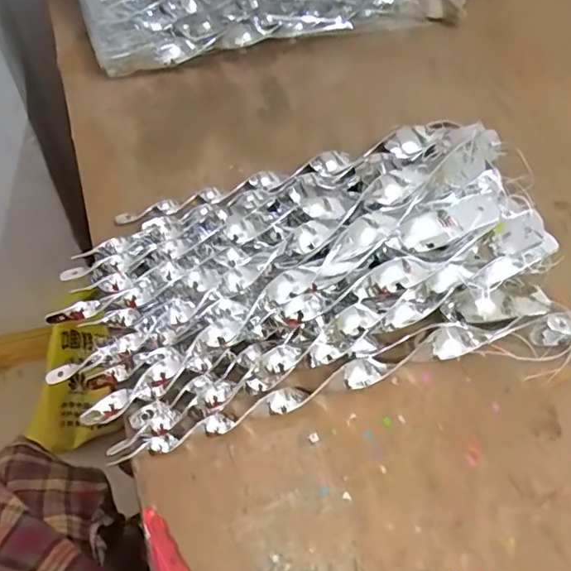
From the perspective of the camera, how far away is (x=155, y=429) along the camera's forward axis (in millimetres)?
307

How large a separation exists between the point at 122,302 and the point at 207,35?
28.0cm

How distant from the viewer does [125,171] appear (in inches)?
17.20

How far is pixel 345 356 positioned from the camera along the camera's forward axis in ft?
1.114

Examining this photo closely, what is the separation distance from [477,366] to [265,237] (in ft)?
0.543

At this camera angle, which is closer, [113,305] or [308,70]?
[113,305]

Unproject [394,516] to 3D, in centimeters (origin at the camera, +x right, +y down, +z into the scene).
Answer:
(6.2, 13.2, 31.0)

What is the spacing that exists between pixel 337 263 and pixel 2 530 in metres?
0.297

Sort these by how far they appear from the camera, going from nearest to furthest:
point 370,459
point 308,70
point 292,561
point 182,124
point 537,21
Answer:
point 292,561
point 370,459
point 182,124
point 308,70
point 537,21

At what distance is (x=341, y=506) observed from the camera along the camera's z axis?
12.18 inches

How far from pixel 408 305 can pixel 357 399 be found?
0.221 feet

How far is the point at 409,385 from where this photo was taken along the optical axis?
353 mm

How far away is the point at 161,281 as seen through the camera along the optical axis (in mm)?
341

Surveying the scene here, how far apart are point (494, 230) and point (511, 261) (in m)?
0.046

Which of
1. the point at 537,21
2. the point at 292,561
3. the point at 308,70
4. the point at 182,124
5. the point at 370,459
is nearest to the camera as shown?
the point at 292,561

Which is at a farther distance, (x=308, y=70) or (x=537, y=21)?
(x=537, y=21)

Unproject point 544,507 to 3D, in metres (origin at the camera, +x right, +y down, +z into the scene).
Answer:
(0.151, 0.130, 0.322)

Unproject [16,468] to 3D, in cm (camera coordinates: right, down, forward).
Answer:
(-23.1, 15.7, 44.9)

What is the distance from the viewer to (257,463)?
1.036ft

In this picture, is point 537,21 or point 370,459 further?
point 537,21

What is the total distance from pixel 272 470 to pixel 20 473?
0.843 feet

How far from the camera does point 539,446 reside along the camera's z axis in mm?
342

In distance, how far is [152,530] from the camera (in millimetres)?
291
